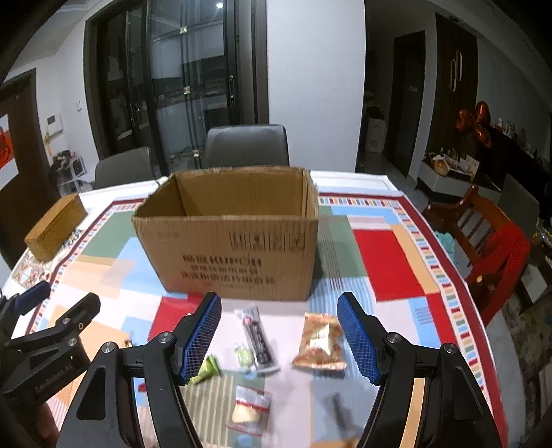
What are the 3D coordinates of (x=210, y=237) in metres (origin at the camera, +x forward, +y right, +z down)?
(0.229, -0.077, 0.000)

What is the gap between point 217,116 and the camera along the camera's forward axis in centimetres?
128.4

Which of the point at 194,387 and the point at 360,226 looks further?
the point at 360,226

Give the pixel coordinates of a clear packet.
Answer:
(249, 406)

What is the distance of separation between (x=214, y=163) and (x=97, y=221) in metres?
0.564

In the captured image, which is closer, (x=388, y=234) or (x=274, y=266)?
(x=274, y=266)

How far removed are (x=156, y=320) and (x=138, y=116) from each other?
176.1 centimetres

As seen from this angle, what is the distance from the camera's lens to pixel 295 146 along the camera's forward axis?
51.19 inches

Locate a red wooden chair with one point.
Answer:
[483, 241]

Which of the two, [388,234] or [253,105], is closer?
[388,234]

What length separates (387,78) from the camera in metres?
2.306

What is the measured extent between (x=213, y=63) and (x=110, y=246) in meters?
1.327

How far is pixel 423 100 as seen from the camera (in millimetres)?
1683

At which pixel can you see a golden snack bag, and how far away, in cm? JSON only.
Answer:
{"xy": [320, 343], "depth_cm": 22.6}

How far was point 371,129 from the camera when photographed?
9.363 feet

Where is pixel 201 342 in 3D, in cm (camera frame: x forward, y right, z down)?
(8.1, -3.4, 4.6)

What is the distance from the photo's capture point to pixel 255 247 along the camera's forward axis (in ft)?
0.773

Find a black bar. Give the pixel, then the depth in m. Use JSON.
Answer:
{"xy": [257, 340], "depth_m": 0.249}

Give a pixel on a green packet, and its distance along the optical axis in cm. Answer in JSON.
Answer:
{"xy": [206, 370], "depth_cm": 21.5}

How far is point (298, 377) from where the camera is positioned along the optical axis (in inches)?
8.76

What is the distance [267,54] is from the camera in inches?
35.54

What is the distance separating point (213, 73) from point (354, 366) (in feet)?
5.280
